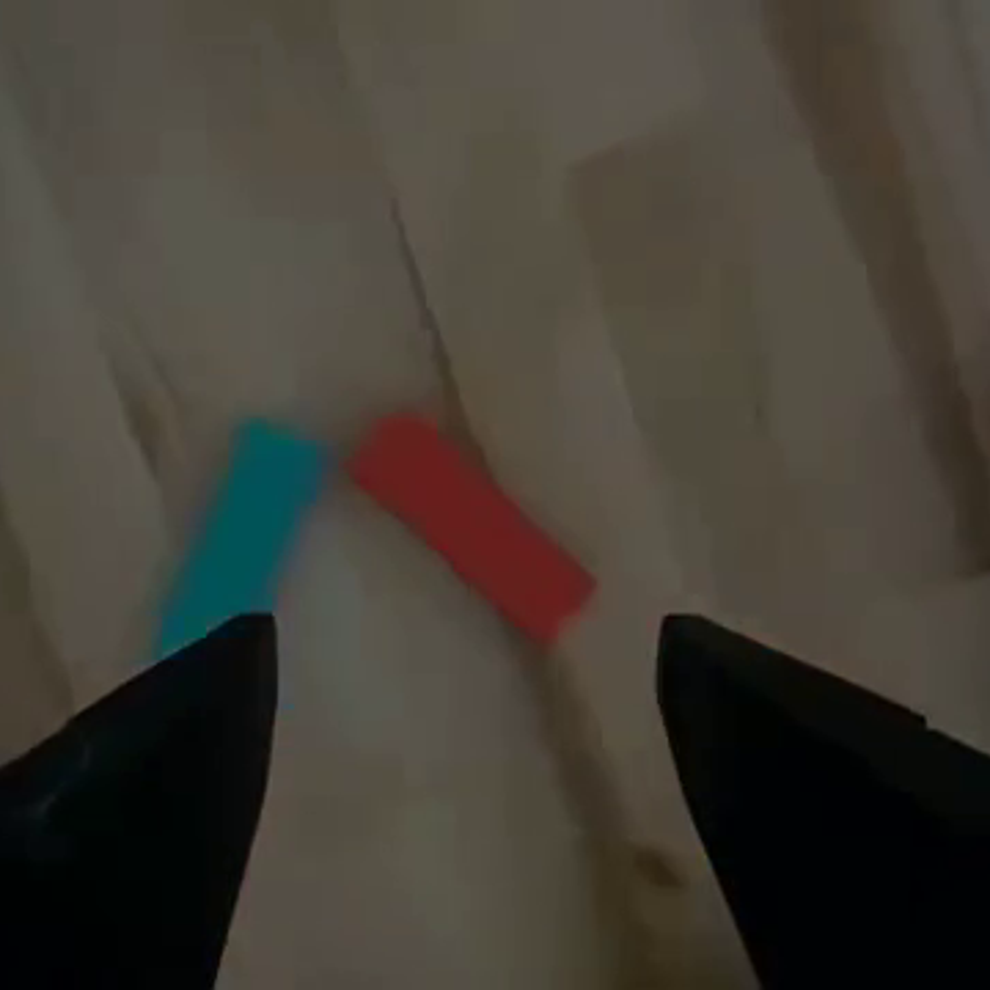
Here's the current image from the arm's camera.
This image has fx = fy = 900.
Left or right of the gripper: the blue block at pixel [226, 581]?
left
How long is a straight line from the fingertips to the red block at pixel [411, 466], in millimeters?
My estimate: 146 millimeters.
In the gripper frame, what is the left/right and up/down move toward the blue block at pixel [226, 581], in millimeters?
Move 56 millimeters left and 53 millimeters down.
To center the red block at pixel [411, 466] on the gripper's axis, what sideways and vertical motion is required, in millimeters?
You'd move 5 millimeters left and 24 millimeters down.
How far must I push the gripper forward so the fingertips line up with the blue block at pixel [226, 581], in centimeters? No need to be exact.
It's 13 centimeters.
